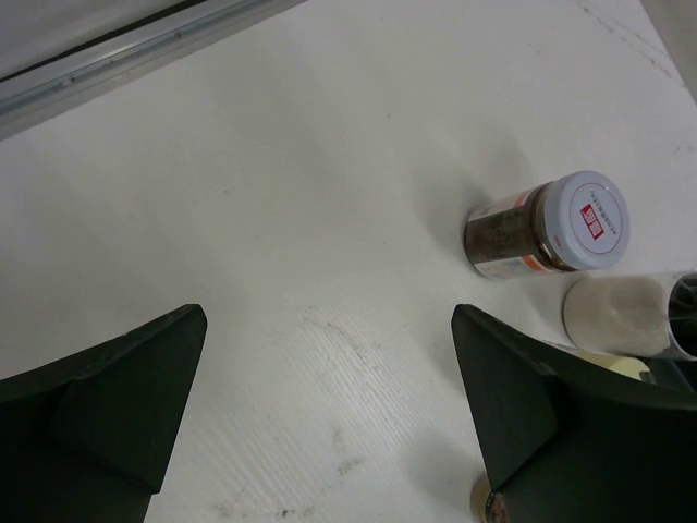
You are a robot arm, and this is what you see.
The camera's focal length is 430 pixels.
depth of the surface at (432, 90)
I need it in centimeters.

~34.0 cm

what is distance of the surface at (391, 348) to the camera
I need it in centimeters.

~30.4 cm

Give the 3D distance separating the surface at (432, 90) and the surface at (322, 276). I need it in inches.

~7.0 in

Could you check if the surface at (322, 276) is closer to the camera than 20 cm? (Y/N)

N

